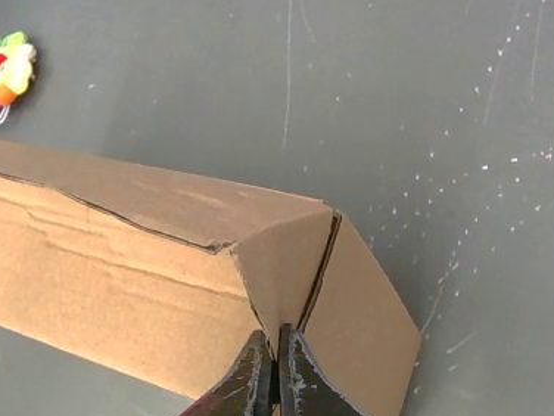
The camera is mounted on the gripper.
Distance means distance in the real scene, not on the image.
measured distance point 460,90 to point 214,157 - 16.3 centimetres
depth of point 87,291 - 17.2 centimetres
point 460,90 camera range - 34.0 centimetres
